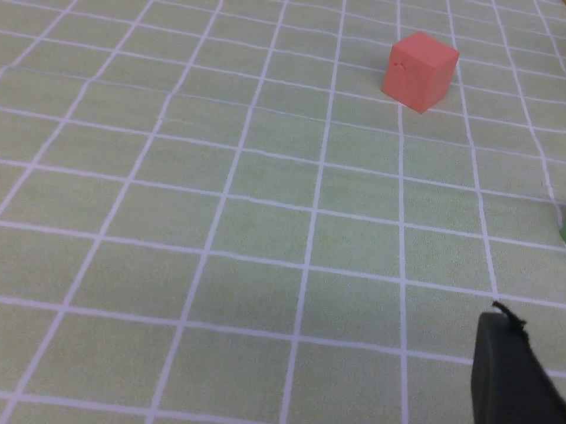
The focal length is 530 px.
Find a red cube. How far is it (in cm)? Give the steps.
Position in the image: (419, 70)
Endpoints: (402, 104), (435, 39)
Size in pixels = sqrt((435 - 402)^2 + (104 - 39)^2) = 73 px
Real size ≈ 4.8 cm
Depth = focal length * real size / size in pixels = 530 * 4.8 / 73 = 34.8 cm
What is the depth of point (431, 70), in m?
0.344
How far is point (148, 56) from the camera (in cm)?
34.4
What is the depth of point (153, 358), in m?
0.208
